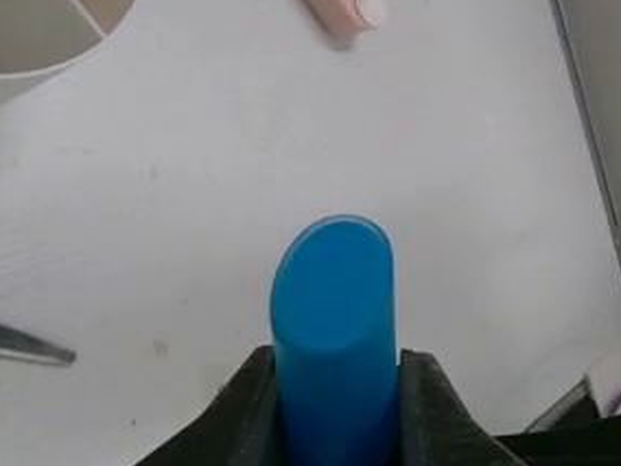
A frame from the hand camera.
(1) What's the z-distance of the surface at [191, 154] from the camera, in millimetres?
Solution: It's about 436 mm away.
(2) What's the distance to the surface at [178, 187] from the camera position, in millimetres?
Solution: It's about 428 mm away.
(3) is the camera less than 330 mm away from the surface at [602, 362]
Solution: No
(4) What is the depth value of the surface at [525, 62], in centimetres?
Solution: Depth: 67.9 cm.
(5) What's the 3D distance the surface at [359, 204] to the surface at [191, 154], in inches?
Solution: The distance is about 4.8 in.
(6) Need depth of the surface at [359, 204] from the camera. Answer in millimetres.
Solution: I'd estimate 516 mm.
